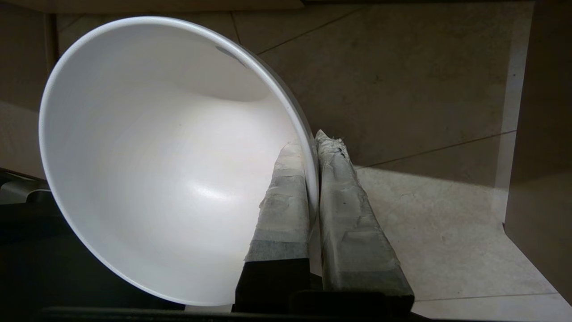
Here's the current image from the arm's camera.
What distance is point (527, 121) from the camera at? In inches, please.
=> 18.7 in.
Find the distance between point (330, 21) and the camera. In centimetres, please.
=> 64.5 cm.
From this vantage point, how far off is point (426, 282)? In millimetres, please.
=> 661 mm.
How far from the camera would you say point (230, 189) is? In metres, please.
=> 0.162 m.
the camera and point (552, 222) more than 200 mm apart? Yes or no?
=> Yes.
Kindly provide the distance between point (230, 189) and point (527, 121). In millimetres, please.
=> 540 mm.
